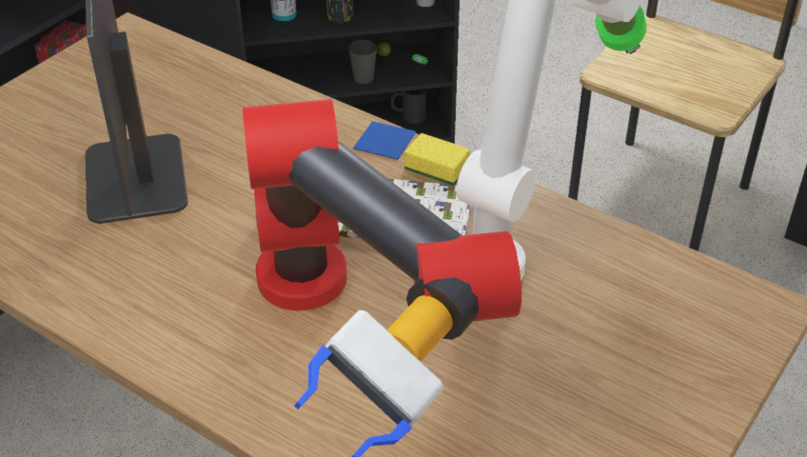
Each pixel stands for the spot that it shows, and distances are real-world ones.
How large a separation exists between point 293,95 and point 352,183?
0.783 m

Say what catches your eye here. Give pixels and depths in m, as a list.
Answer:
- sponge [436,158]: 1.923 m

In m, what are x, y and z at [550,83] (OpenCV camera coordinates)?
(0.497, -0.491, 3.727)

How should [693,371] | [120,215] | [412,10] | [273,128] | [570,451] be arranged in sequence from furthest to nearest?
1. [412,10]
2. [120,215]
3. [693,371]
4. [570,451]
5. [273,128]

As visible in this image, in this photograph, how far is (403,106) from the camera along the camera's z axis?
3283 millimetres

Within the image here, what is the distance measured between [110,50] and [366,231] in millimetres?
630

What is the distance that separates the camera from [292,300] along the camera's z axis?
1.684 m

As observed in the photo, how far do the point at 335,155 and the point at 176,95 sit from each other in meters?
0.824

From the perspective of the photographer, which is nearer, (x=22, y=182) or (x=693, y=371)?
(x=693, y=371)

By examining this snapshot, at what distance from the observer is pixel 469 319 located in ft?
4.357

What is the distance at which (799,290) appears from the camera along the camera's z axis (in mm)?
2985

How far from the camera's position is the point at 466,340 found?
1.657m

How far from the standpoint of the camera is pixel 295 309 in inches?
66.84

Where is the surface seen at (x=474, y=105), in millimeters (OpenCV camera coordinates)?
(234, -406, 3633)

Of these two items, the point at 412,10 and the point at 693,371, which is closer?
the point at 693,371

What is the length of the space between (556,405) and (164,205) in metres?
0.757

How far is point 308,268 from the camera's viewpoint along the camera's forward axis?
1686mm

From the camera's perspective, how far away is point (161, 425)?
8.702ft
